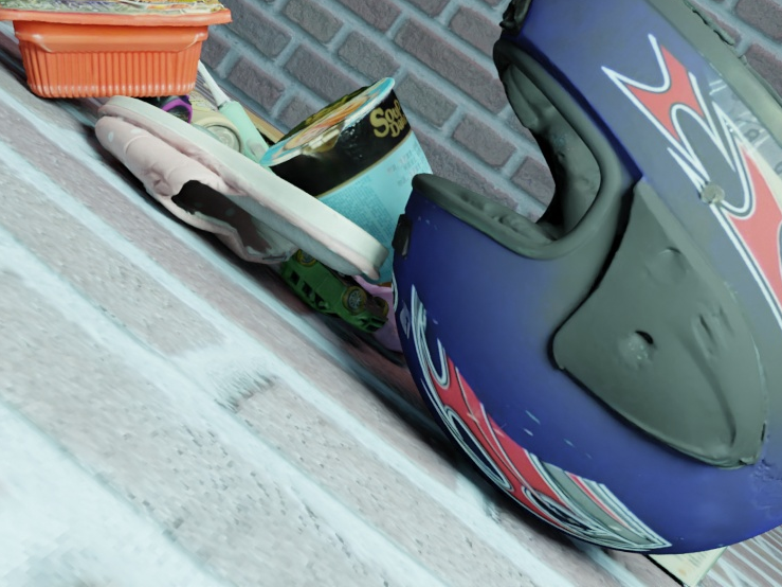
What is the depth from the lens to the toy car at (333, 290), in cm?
67.4
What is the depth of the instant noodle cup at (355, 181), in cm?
69.3
